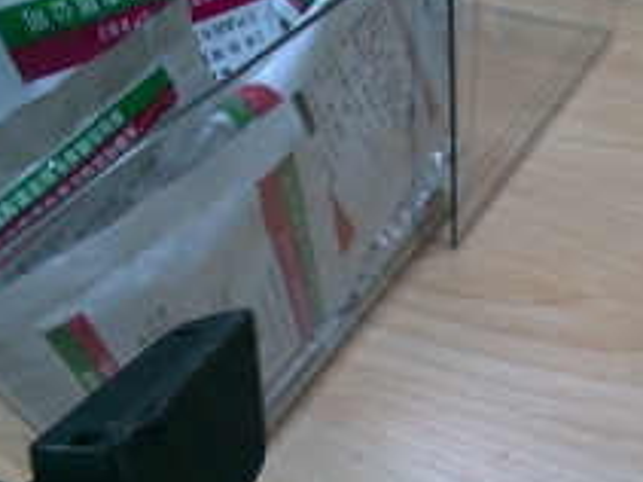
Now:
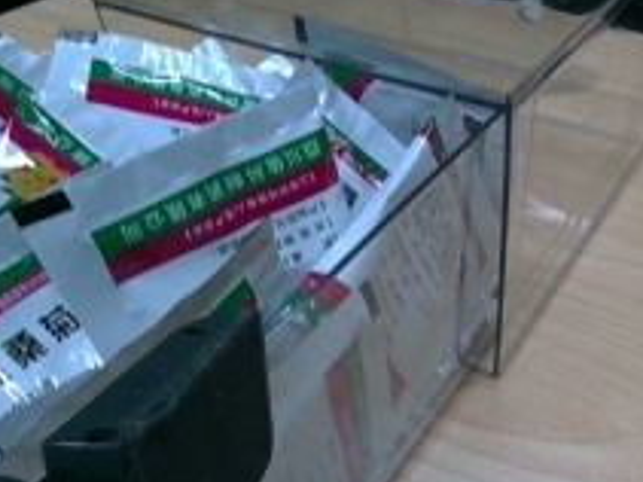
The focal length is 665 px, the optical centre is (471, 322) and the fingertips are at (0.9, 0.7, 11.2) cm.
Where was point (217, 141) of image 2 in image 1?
out of view
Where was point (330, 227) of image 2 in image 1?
[262, 43]
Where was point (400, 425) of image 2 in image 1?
[351, 281]
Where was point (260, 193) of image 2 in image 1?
out of view
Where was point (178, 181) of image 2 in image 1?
out of view
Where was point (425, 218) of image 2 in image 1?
[363, 40]
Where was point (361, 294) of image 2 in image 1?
[293, 105]
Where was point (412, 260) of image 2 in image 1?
[352, 87]
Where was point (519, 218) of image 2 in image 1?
[470, 91]
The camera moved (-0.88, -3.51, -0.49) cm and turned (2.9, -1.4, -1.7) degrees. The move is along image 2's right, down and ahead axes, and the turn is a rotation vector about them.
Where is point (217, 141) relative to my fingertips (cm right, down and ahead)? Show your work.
Same point in image 1: out of view, so can't triangulate
Estimated depth ≈ 14.4 cm
Right of the camera = (x - centre x) · depth / focal length = (217 - 471) · 14.4 / 665 = -5.5 cm
Down from the camera = (y - centre y) · depth / focal length = (141 - 322) · 14.4 / 665 = -3.9 cm
Offset = (right, down, depth) - fingertips = (-5.5, -3.9, 14.4) - (0.9, 0.7, 11.2) = (-6.4, -4.6, 3.2) cm
Would the fingertips close on that exact spot? no
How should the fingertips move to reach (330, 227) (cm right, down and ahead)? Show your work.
Same point in image 1: (262, 43)
Lens distortion: small
Corrected for the turn = (262, 43) rotated by (-2.9, 1.4, 1.7) degrees = (291, 78)
Parallax in y = 78 - 227 = -149 px
Pixels from centre = 78 - 322 = -244 px
Depth = (focal length · move down - pixels from centre · move ahead) / parallax = (665 · (-3.51) - (-244) · (-0.49)) / (-149) = (-2334.15 - 119.56) / (-149) = -2453.71 / (-149) = 16.5 cm
Right of the camera = (x - centre x) · depth / focal length = (330 - 471) · 16.5 / 665 = -3.5 cm
Down from the camera = (y - centre y) · depth / focal length = (227 - 322) · 16.5 / 665 = -2.4 cm
Offset = (right, down, depth) - fingertips = (-3.5, -2.4, 16.5) - (0.9, 0.7, 11.2) = (-4.4, -3.1, 5.3) cm
Would the fingertips close on that exact spot? no
